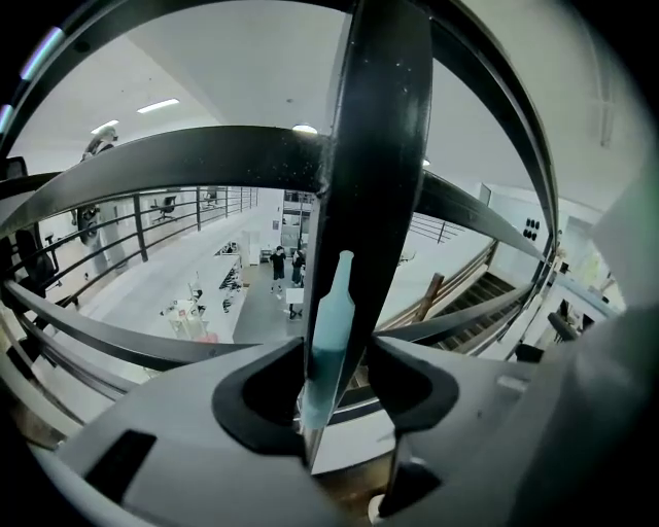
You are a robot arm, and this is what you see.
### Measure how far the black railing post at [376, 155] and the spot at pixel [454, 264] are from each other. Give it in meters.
~3.484 m.

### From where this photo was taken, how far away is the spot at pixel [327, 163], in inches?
~2.6 in.

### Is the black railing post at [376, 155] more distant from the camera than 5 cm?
Yes.

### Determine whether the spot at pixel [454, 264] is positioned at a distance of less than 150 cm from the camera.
No.

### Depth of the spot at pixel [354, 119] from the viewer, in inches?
~2.3 in.

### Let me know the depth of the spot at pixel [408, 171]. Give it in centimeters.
~7.6 cm.

